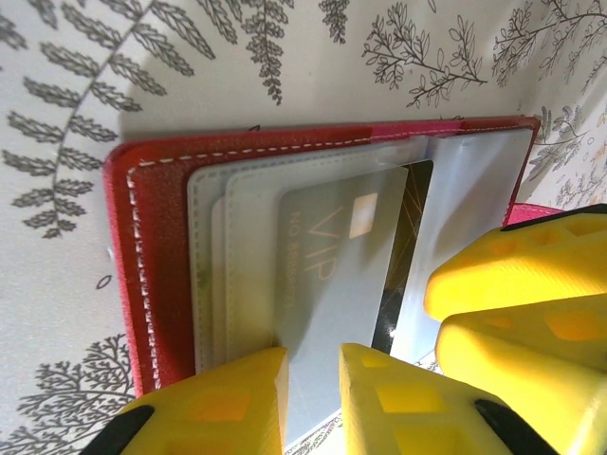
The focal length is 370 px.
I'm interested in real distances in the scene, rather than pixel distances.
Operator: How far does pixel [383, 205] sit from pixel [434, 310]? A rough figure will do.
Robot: The distance is about 5 centimeters.
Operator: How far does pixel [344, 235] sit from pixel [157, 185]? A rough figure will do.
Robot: The distance is about 5 centimeters.
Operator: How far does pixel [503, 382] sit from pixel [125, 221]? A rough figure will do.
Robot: The distance is about 9 centimeters.
